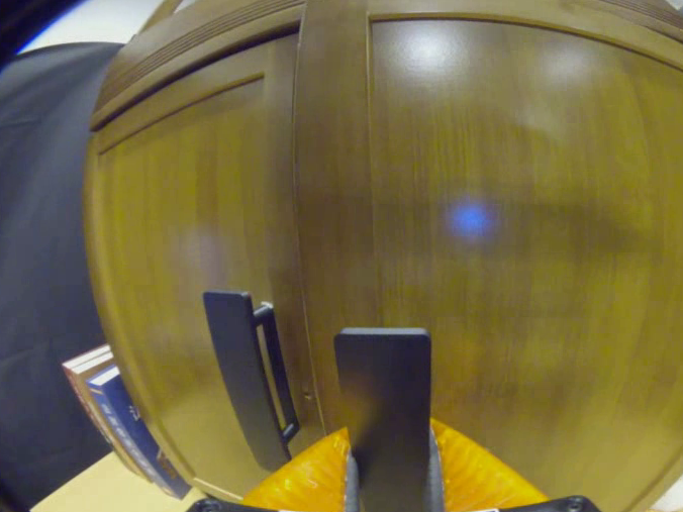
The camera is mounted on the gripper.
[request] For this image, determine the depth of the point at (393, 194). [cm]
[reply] 14.4 cm.
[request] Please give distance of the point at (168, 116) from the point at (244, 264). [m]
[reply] 0.139 m.
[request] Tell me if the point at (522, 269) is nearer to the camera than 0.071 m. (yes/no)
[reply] No.
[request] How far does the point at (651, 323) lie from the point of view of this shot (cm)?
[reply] 10.4 cm.
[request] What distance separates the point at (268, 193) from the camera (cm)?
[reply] 16.5 cm.
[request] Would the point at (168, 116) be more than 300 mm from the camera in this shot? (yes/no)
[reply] No.
